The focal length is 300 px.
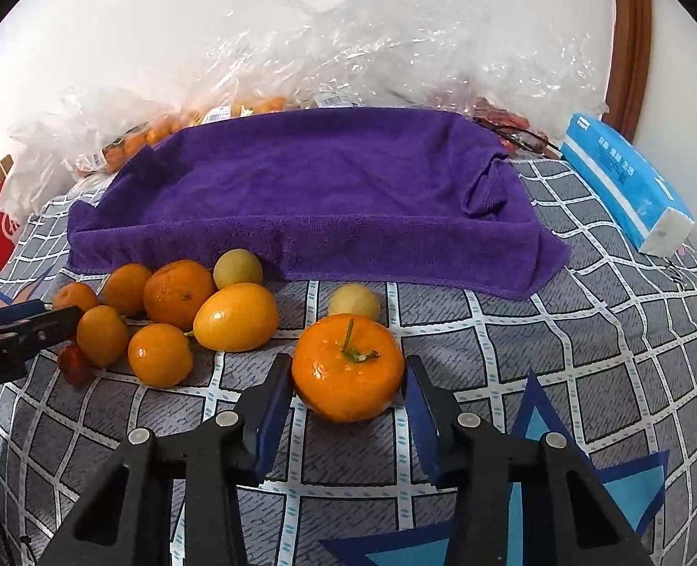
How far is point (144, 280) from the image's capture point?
150 millimetres

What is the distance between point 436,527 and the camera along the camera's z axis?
8.0cm

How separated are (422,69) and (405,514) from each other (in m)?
0.358

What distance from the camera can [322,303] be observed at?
0.159 metres

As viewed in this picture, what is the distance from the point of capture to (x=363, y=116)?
28.1 cm

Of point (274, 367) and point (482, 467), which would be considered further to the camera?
point (274, 367)

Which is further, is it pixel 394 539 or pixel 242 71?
pixel 242 71

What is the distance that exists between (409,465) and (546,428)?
0.211 ft

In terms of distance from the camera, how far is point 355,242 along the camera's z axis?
15.2 cm

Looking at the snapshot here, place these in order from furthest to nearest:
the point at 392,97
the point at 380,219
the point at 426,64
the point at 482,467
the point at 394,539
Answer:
the point at 392,97
the point at 426,64
the point at 380,219
the point at 394,539
the point at 482,467

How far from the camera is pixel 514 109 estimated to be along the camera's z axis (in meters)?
0.309

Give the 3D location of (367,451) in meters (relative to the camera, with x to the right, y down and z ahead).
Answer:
(0.008, 0.067, 0.106)

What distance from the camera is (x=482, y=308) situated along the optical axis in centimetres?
14.6

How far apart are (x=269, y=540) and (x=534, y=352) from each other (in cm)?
13.9

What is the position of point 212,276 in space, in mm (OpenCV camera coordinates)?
(-73, -3, 151)

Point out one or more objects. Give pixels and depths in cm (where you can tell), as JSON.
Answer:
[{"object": "stemmed tangerine", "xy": [347, 369], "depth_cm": 9.7}, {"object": "yellow oval fruit", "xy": [237, 318], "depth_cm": 12.6}, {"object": "blue tissue pack", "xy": [626, 182]}]

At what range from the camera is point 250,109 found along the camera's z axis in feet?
1.054

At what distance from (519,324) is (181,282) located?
0.174 metres
